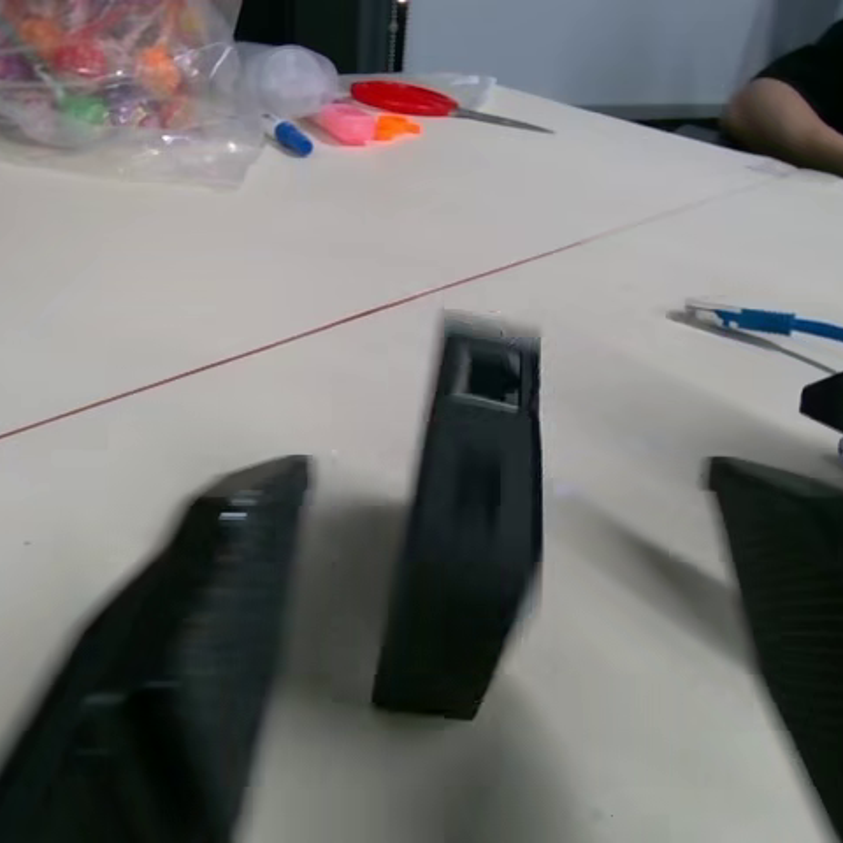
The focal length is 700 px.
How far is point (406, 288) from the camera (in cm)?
27.1
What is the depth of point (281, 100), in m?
0.432
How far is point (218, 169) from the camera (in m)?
0.359
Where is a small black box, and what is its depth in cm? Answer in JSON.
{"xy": [466, 510], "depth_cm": 8.1}
